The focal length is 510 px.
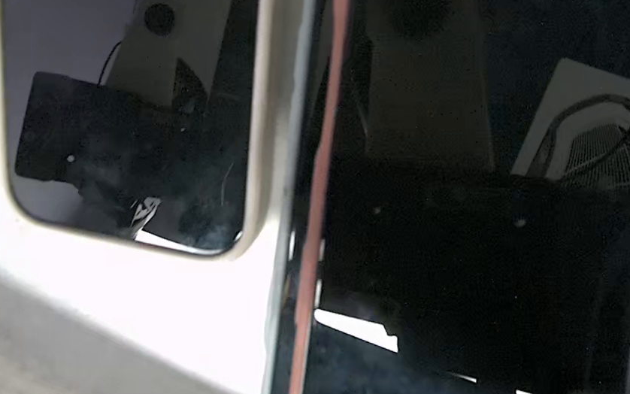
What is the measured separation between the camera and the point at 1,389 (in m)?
0.17

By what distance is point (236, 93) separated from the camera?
125mm

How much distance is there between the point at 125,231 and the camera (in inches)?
5.63

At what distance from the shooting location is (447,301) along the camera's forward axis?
110mm

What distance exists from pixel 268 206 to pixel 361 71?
0.05 metres

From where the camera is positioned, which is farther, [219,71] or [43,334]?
[43,334]

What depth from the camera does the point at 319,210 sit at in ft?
0.37

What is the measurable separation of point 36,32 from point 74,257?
0.07 meters

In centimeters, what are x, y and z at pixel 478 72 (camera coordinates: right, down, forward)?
(3.2, -2.3, 9.7)

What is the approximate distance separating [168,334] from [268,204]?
2.28 inches

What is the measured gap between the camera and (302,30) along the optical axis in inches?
4.35

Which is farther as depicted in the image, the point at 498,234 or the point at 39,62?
the point at 39,62

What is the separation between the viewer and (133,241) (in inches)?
5.64

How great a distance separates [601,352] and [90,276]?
141 mm

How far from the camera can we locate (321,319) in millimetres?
118

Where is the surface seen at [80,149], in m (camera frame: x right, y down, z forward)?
(-0.065, -0.013, 0.139)

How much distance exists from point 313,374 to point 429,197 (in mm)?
48

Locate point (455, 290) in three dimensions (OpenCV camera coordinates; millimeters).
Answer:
(30, 18, 109)

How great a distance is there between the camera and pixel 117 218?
0.14 metres

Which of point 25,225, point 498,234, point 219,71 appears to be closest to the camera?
point 498,234

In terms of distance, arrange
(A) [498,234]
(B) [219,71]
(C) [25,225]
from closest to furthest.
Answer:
(A) [498,234]
(B) [219,71]
(C) [25,225]

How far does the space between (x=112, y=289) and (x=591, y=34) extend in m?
0.15
